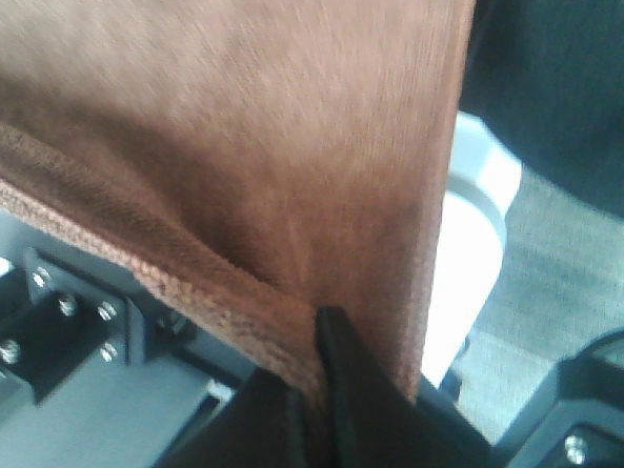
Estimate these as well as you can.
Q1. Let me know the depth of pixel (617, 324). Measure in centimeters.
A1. 110.2 centimeters.

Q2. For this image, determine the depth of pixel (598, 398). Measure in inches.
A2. 8.5 inches.

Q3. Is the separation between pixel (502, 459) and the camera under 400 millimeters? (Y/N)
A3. Y.

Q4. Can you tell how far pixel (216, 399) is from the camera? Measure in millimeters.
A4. 425 millimeters.

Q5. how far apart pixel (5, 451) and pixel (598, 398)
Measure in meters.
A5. 0.333 meters.

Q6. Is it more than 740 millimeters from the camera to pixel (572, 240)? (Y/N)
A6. Y.

